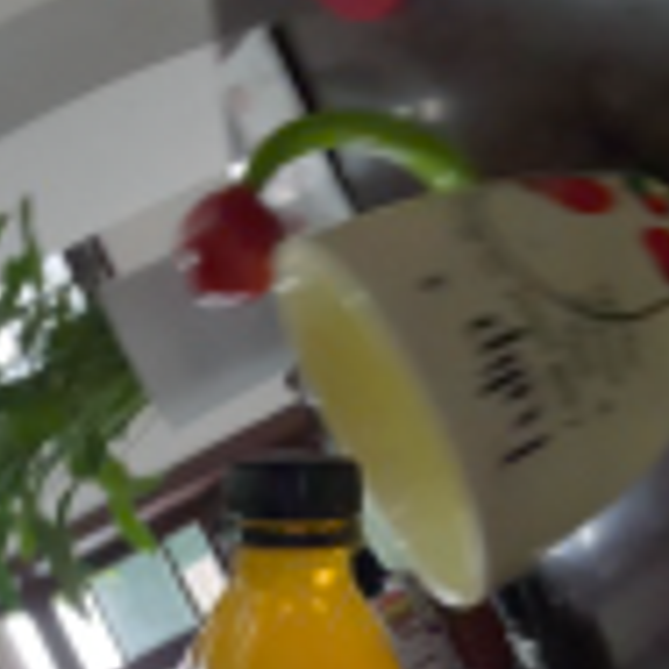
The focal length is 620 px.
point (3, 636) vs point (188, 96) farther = point (3, 636)
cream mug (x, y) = (530, 352)
